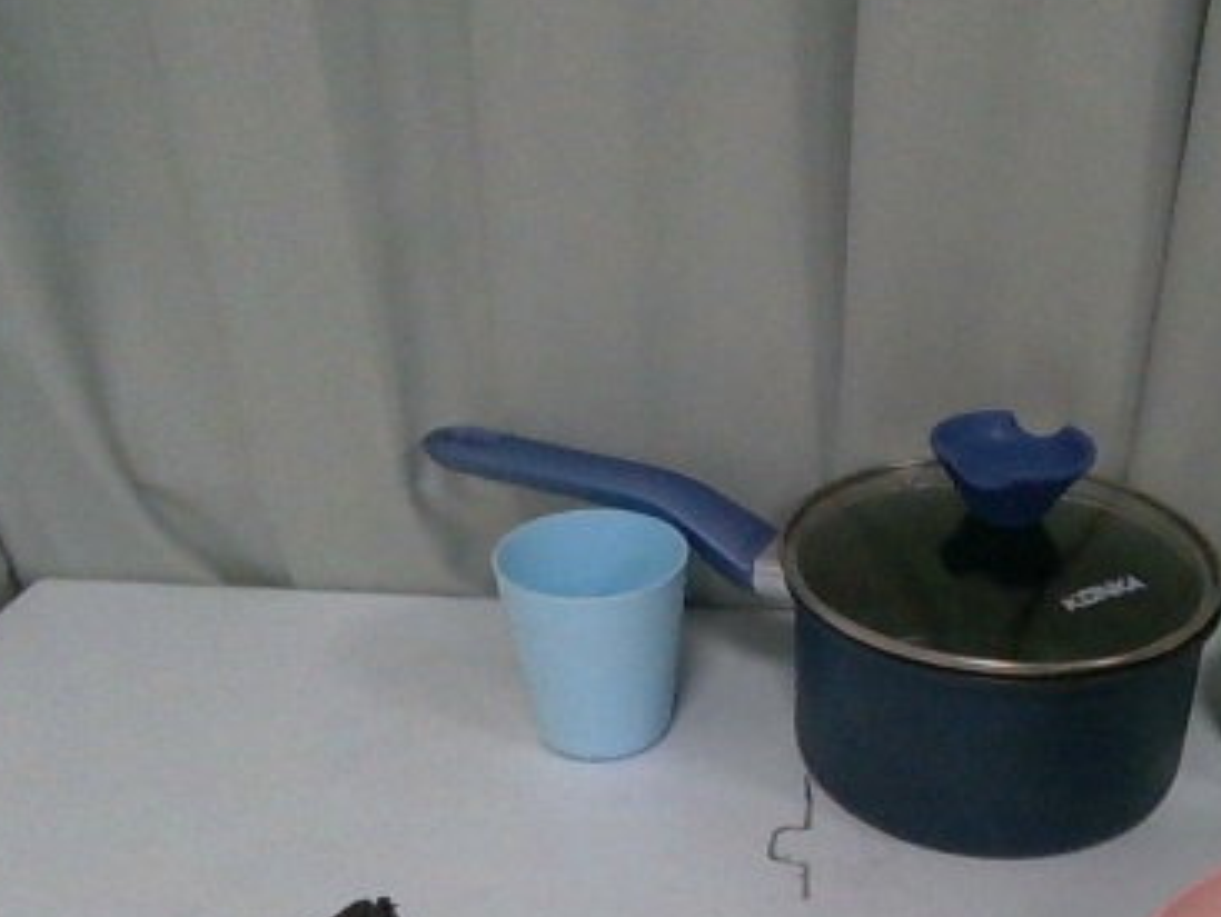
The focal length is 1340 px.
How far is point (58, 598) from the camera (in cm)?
65.6
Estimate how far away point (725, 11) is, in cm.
48.3
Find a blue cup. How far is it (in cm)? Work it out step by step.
Position in the image: (578, 665)
Edges: (592, 511), (592, 758)
Apparent size = 758 - 511 = 247 px
Actual size ≈ 10.2 cm
Distance from the camera = focal length * actual size / apparent size = 1340 * 10.2 / 247 = 55.3 cm
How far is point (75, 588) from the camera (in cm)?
66.3
